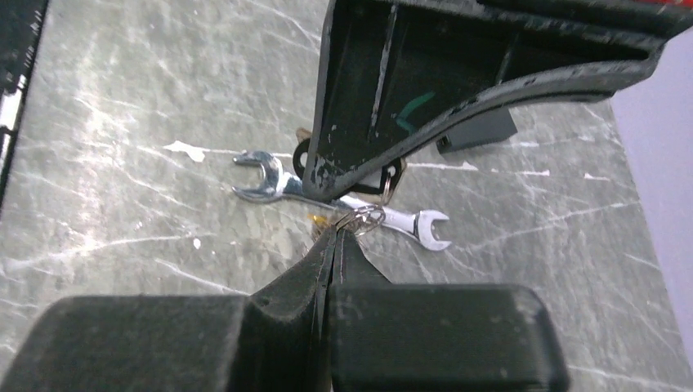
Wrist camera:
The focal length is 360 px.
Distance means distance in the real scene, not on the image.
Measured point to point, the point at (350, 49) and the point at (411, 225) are twenty-five centimetres apart.
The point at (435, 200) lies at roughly thirty-eight centimetres from the camera.
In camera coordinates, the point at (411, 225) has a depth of thirty-six centimetres.
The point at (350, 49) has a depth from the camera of thirteen centimetres.
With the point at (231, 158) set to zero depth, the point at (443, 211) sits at six centimetres.
